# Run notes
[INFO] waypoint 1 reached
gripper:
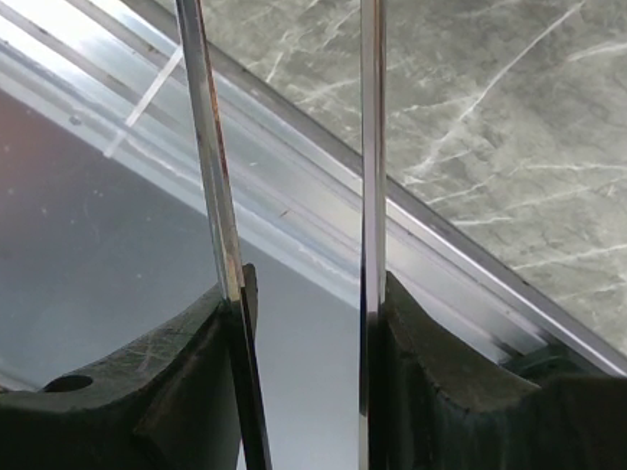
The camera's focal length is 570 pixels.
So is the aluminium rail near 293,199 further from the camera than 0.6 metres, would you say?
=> Nope
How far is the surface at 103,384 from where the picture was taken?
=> The surface at 103,384 has a depth from the camera of 0.075 metres.
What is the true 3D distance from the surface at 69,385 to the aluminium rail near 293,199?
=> The aluminium rail near 293,199 lies at a distance from the surface at 69,385 of about 0.249 metres.
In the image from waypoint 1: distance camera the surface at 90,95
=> Looking through the camera, the surface at 90,95 is about 0.286 metres away.
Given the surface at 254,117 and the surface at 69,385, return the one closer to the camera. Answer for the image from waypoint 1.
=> Weighing the surface at 254,117 against the surface at 69,385 for camera distance, the nearer is the surface at 69,385.
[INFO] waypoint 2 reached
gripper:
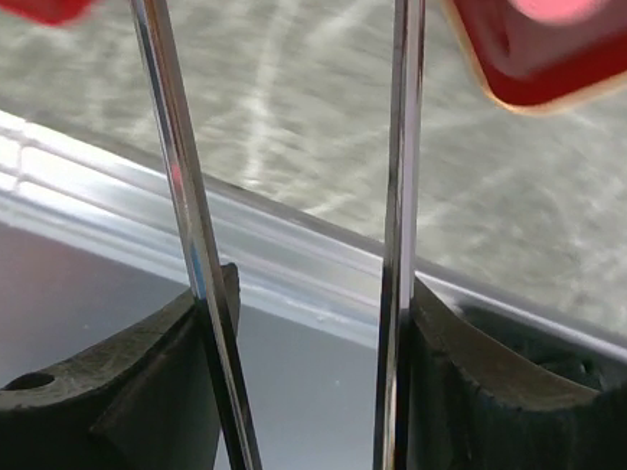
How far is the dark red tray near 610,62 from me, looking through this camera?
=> The range from the camera to the dark red tray near 610,62 is 0.252 metres.
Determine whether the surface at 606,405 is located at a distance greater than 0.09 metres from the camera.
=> Nope
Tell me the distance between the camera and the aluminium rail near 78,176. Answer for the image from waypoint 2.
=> The estimated depth of the aluminium rail near 78,176 from the camera is 0.345 metres.
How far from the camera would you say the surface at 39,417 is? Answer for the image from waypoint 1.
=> Along the camera's viewing axis, the surface at 39,417 is 0.045 metres out.
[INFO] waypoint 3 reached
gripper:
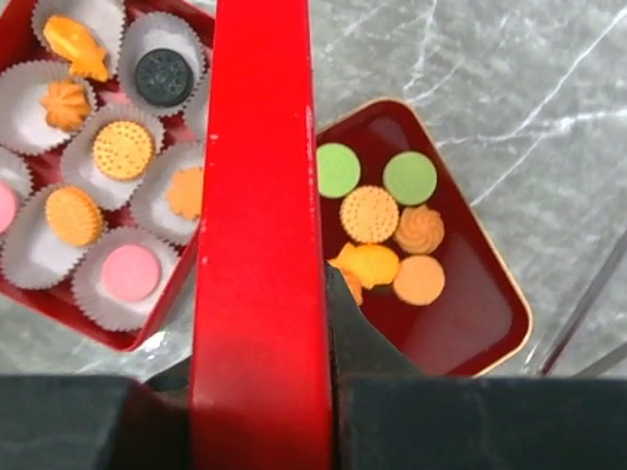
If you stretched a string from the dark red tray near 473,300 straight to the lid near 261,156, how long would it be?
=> The 3D distance between the dark red tray near 473,300 and the lid near 261,156 comes to 0.434 metres.
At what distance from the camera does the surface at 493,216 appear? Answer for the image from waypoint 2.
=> The estimated depth of the surface at 493,216 from the camera is 0.338 metres.
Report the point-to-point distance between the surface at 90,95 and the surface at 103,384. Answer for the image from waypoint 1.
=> The surface at 103,384 lies at a distance from the surface at 90,95 of about 0.245 metres.
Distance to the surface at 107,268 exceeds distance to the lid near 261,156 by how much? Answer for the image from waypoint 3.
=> Depth-wise, the surface at 107,268 exceeds the lid near 261,156 by 0.378 metres.
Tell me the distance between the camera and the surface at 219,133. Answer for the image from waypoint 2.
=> The distance between the lens and the surface at 219,133 is 0.314 metres.
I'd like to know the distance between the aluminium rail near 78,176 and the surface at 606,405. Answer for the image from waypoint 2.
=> Between the aluminium rail near 78,176 and the surface at 606,405, the distance is 0.351 metres.
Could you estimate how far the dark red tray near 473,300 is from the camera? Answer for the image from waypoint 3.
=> The dark red tray near 473,300 has a depth from the camera of 0.483 metres.
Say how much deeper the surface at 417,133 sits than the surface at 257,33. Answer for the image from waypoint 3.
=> Relative to the camera, the surface at 417,133 is deeper than the surface at 257,33 by 0.383 metres.
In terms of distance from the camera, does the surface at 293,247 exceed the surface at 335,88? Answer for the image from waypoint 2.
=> Yep
